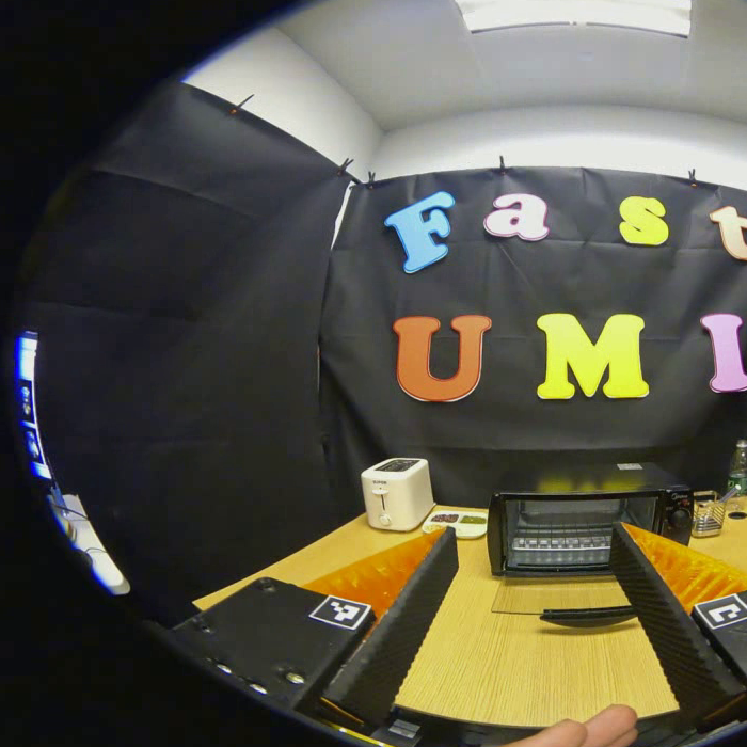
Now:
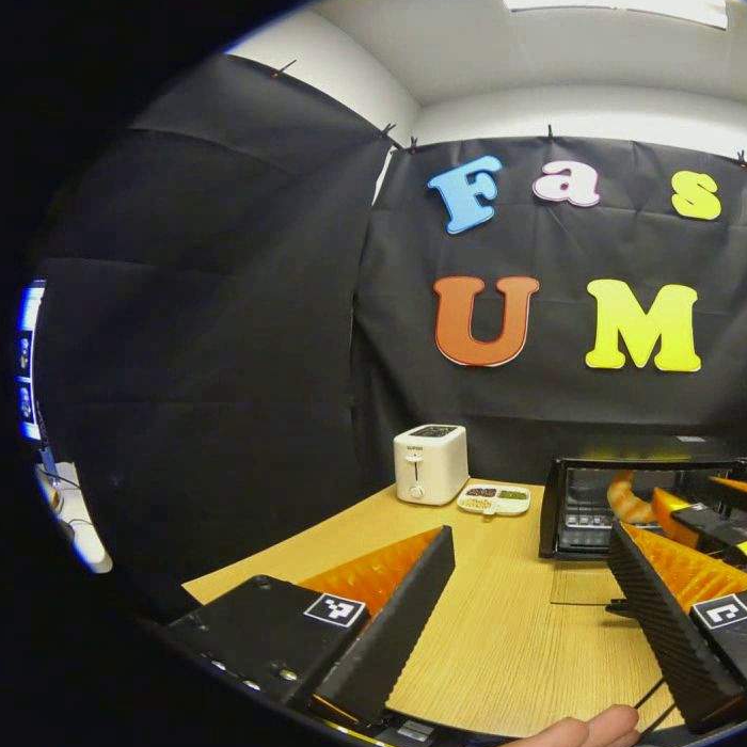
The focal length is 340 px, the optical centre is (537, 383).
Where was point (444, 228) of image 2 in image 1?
[401, 268]
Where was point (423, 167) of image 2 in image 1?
[380, 203]
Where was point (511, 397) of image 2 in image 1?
[469, 429]
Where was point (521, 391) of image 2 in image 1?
[478, 423]
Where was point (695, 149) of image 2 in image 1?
[645, 172]
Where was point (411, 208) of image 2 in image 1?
[370, 247]
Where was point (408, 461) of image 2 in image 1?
[375, 494]
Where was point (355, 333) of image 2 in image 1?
[322, 372]
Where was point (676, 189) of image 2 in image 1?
[623, 216]
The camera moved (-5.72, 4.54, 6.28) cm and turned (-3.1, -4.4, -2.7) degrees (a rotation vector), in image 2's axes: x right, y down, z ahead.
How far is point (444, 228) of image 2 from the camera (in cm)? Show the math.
Match in image 1: (401, 268)
Lens distortion: too large to triangulate
Estimated depth ≈ 93.5 cm
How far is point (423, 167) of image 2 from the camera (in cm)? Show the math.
Match in image 1: (380, 203)
Lens distortion: too large to triangulate
Estimated depth ≈ 94.7 cm
